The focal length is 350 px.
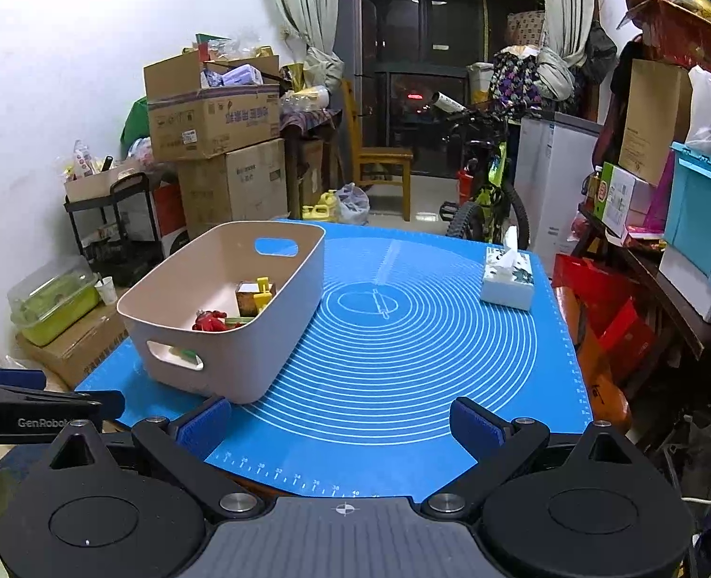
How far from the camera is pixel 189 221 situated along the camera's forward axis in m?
1.239

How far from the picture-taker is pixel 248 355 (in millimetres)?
338

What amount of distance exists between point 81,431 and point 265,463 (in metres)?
0.285

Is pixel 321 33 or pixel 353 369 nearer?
pixel 353 369

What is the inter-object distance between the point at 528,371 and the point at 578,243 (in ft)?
3.616

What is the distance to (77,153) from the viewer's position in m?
0.848

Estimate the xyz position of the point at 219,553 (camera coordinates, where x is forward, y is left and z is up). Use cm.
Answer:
(4.0, 2.0, -4.0)

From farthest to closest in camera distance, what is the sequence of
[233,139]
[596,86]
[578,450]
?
[596,86] → [233,139] → [578,450]

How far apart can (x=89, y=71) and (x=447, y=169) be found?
3098mm

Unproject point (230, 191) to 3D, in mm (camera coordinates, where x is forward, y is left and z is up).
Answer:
(1125, 419, 338)

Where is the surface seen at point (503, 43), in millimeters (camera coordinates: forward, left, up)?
(2409, -1332, 2223)

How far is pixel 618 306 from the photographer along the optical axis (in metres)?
0.983

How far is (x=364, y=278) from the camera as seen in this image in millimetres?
652

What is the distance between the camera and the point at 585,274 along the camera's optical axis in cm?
105.8

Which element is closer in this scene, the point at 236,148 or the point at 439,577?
the point at 439,577

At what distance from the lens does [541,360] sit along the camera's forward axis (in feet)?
1.488

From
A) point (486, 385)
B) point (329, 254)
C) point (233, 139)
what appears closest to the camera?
point (486, 385)

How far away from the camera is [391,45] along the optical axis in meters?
2.739

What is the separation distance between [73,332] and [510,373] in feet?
3.842

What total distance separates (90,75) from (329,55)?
134.2 cm

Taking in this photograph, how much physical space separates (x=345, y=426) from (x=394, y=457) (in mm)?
65

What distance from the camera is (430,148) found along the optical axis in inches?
127.35

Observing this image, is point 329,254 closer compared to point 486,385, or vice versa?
point 486,385
